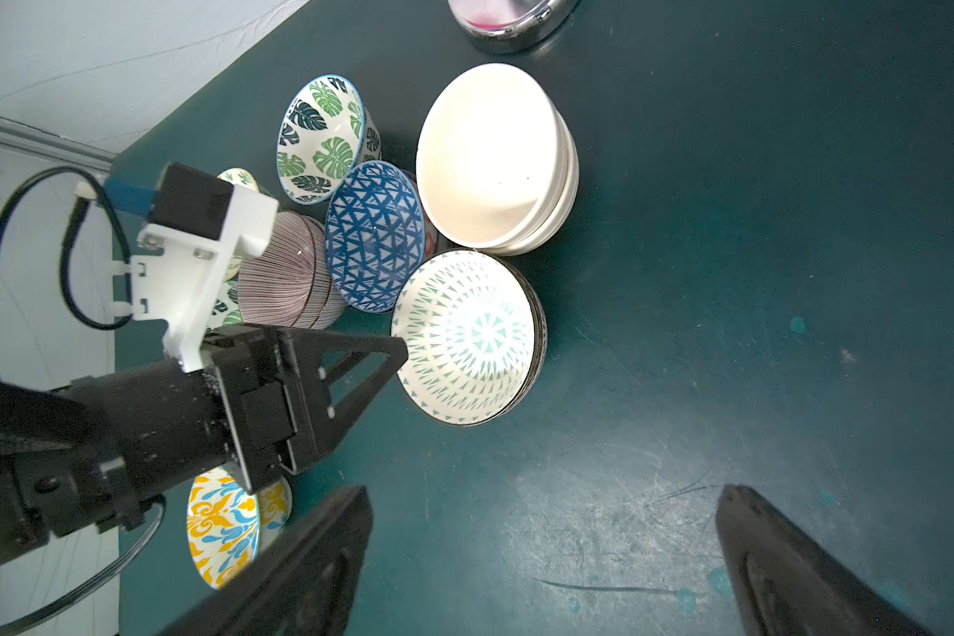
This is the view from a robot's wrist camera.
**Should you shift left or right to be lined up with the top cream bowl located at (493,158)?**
Left, I think.

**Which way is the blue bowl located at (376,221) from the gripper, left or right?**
Hmm, left.

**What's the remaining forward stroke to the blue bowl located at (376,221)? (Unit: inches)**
About 11 inches, forward only.

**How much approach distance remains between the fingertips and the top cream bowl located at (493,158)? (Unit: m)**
About 0.26 metres along the axis.

